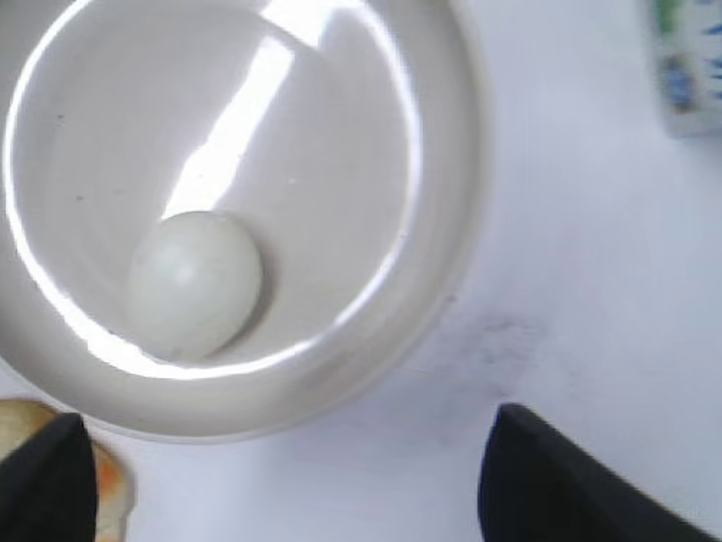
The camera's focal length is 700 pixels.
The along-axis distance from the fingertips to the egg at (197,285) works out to 14.0 cm.
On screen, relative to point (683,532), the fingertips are higher.
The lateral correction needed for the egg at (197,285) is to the left.
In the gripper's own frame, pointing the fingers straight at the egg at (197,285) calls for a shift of 3.1 cm to the left and 2.2 cm down.
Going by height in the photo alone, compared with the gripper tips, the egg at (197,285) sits higher.
